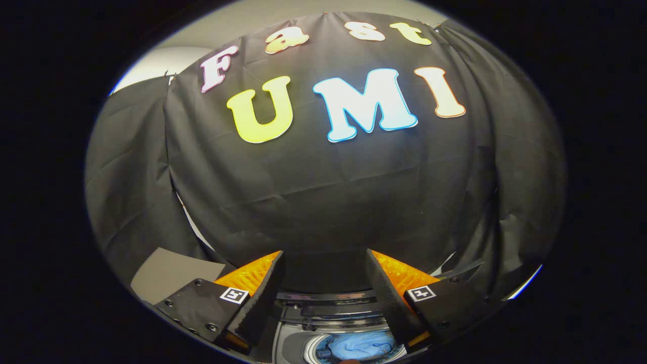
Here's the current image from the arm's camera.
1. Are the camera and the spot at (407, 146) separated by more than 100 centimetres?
no
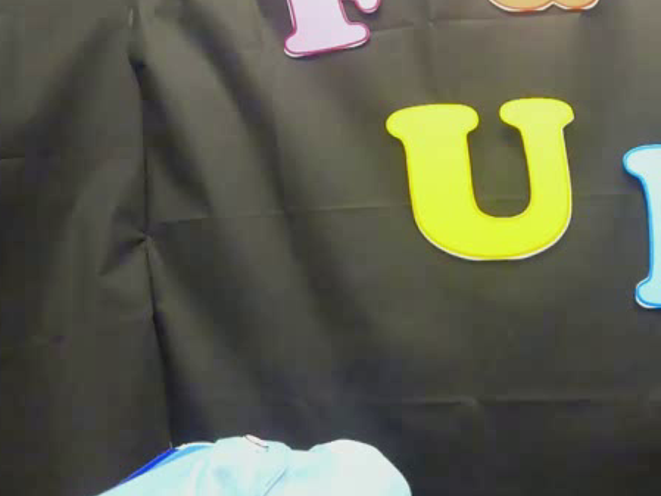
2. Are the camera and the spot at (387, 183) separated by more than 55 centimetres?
yes
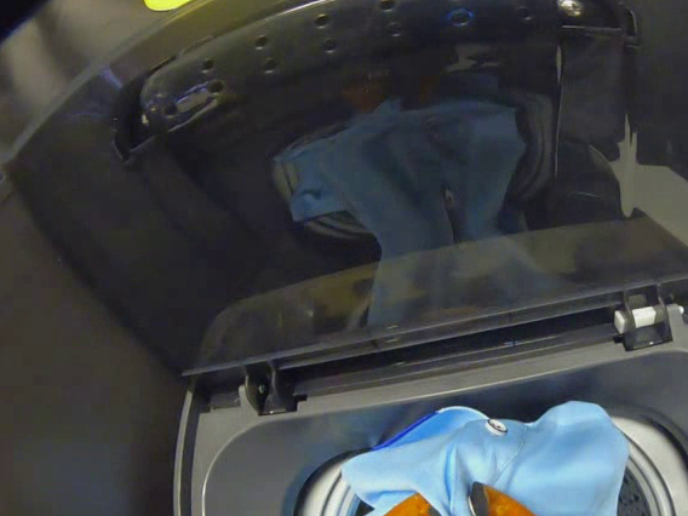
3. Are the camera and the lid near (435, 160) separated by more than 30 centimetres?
no
